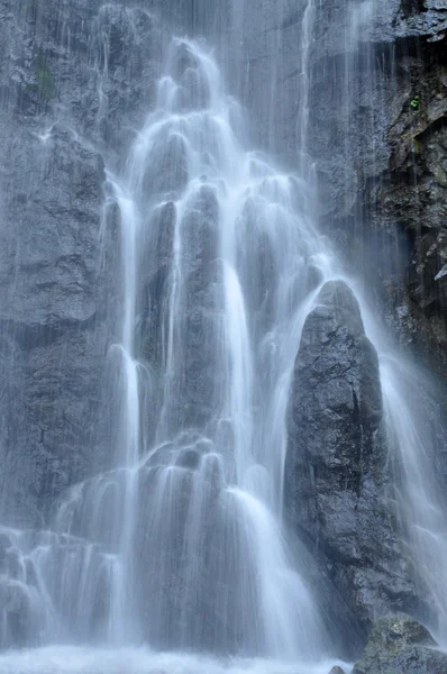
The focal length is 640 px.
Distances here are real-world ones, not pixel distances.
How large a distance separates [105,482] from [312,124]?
1390 cm

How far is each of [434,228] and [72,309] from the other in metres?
9.80

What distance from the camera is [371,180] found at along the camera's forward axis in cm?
1891

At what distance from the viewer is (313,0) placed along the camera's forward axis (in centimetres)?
2333

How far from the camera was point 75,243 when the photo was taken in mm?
17422

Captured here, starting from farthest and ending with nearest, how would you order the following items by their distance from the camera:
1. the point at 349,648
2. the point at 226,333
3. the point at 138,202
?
the point at 138,202, the point at 226,333, the point at 349,648

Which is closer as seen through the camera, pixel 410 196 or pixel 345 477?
pixel 345 477

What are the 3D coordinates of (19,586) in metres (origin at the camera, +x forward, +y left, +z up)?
(13.23, 4.20, -5.14)

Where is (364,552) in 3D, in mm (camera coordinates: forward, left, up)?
(12312, -2701, -4122)

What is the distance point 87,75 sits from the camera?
72.9 feet

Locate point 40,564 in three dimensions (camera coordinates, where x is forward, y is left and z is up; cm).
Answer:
(1357, 386, -480)

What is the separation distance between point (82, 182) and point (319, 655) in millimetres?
13366

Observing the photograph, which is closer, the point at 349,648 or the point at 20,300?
the point at 349,648

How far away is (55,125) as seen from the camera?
20.6 m

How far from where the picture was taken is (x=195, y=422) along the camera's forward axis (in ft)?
49.9

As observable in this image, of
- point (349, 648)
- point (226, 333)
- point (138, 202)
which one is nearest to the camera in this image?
point (349, 648)

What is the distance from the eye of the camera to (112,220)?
18.2 metres

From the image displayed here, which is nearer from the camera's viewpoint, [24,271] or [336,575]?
[336,575]

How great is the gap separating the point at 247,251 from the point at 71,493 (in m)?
7.80

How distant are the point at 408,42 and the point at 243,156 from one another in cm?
611

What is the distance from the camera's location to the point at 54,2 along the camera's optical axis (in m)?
22.6

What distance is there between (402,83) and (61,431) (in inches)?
553

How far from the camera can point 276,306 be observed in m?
16.7
